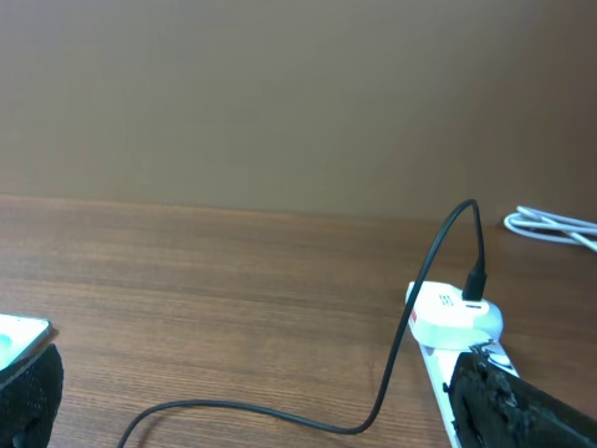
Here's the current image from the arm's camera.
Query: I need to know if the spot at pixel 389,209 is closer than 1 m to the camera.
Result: Yes
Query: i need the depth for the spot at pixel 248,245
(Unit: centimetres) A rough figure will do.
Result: ~54 cm
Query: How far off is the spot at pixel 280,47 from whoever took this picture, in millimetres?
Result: ~545 mm
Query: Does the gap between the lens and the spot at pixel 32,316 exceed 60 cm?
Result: No
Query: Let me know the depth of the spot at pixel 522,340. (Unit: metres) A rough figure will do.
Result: ~0.41 m
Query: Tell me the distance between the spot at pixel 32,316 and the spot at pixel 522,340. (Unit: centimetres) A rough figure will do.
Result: ~48 cm
